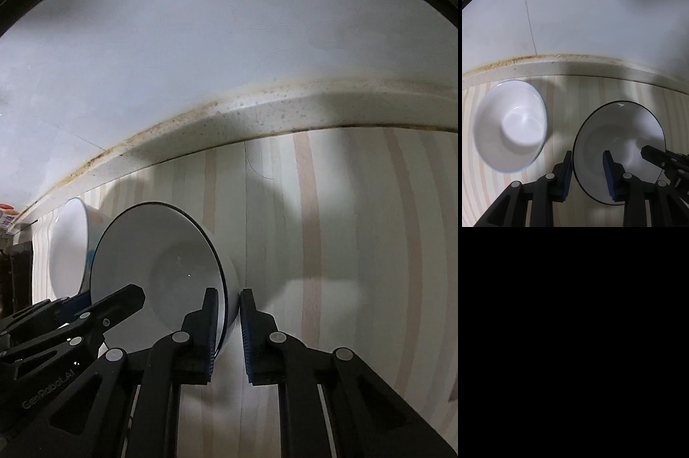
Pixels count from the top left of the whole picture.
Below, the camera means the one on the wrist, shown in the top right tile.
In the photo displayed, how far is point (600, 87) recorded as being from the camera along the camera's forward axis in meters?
0.229

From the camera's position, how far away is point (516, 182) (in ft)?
0.217

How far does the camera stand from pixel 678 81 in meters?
0.226

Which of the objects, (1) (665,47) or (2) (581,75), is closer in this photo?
(1) (665,47)

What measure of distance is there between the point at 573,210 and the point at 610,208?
7.1cm

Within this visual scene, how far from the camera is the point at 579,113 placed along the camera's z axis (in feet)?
0.690

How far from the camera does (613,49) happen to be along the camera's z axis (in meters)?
0.180

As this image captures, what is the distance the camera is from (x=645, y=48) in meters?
0.160

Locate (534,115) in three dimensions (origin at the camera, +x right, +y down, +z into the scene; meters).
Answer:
(-0.074, 0.002, 0.202)

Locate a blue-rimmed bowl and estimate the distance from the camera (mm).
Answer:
(510,125), 194 mm

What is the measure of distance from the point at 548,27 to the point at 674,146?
35.8cm

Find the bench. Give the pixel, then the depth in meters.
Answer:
(560, 111), 0.208 meters

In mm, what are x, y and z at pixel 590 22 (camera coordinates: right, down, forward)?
(17, -128, 128)

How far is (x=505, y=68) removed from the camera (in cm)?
19.1

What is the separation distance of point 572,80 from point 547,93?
0.057 m

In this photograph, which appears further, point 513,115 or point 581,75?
point 581,75

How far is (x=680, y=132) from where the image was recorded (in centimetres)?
22.0

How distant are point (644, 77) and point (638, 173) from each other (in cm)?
21.4
